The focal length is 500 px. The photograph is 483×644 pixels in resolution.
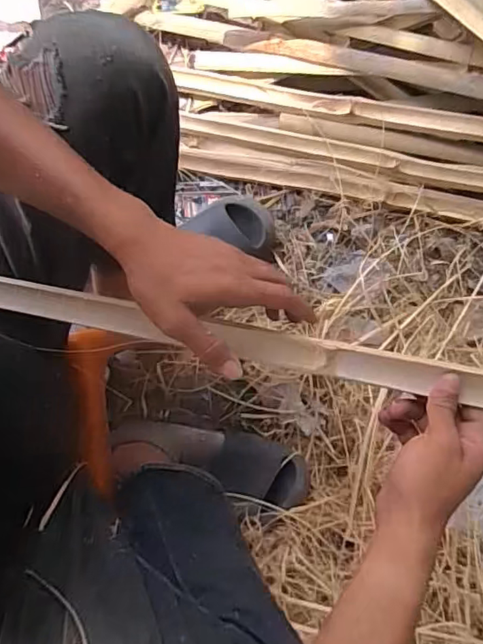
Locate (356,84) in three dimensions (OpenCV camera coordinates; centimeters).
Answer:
(19.8, -41.3, 78.5)

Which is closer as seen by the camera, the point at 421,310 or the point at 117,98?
the point at 117,98

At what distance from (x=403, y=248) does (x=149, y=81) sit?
51.9 cm

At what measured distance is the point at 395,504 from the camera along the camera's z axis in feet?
1.25

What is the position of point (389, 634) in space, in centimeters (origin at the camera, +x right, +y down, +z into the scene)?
(10.1, 19.9, 35.0)

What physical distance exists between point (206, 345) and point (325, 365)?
115mm

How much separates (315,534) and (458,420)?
383 mm

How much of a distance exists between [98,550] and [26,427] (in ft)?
0.46

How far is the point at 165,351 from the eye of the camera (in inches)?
32.57

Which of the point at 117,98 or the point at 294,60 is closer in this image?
the point at 117,98

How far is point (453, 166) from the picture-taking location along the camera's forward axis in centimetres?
76.3

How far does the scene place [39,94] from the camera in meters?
0.40

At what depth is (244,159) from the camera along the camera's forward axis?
33.01 inches

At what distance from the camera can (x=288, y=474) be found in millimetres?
775

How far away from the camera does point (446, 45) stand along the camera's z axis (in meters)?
0.73

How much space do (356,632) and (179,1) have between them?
1.00 metres

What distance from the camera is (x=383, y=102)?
2.556 ft

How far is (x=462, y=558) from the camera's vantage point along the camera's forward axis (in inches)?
26.74

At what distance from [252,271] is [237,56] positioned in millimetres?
613

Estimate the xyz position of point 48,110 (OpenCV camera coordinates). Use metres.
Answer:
(-0.154, -0.177, 0.396)
